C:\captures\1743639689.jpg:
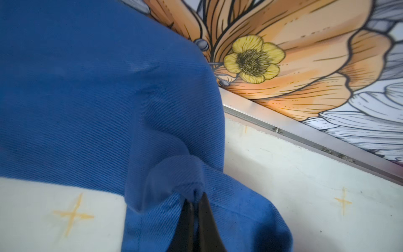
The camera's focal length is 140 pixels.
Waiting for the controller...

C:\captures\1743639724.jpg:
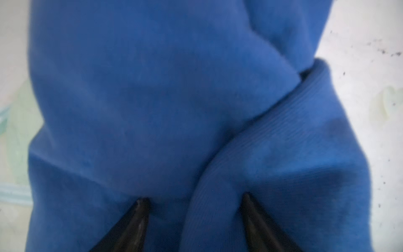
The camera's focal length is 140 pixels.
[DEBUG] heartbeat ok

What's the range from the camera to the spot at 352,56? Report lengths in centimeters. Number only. 14.6
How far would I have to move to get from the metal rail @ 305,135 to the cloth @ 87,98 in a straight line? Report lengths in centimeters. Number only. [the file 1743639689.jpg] 28.4
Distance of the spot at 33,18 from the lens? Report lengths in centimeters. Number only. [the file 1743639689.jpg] 10.6
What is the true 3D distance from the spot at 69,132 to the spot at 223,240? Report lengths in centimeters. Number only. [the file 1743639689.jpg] 15.7
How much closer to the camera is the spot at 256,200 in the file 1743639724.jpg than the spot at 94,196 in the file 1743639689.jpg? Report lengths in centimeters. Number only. 4.0
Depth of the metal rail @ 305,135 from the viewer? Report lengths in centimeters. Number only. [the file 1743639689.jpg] 21.9
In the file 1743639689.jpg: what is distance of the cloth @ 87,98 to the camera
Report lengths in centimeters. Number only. 12.4
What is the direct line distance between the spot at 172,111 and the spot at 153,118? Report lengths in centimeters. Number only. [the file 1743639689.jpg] 1.8
